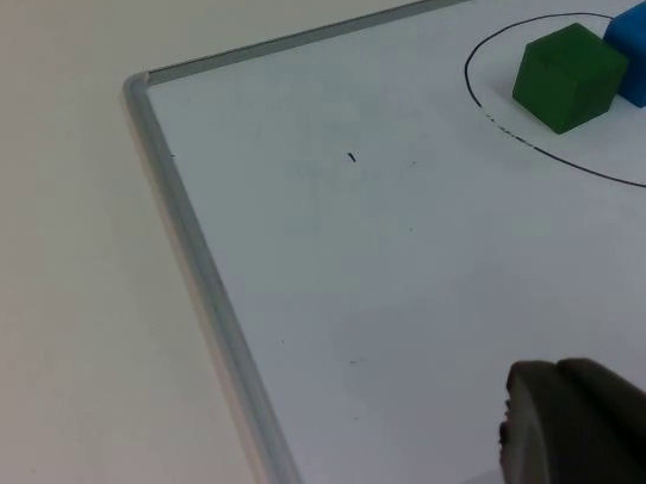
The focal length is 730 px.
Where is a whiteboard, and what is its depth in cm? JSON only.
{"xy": [401, 239], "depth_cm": 47.6}
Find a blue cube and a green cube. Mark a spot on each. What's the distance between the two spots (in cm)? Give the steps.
Blue cube: pixel (626, 33), depth: about 52.5 cm
Green cube: pixel (570, 73), depth: about 50.0 cm
Offset across the image: about 6.0 cm
Depth offset = 52.5 - 50.0 = 2.5 cm
Straight-line distance = sqrt(offset across the image^2 + depth offset^2) = sqrt(6.0^2 + 2.5^2) = 6.5 cm
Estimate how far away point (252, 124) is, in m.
0.552
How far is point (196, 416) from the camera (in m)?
0.402
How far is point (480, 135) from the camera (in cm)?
53.5
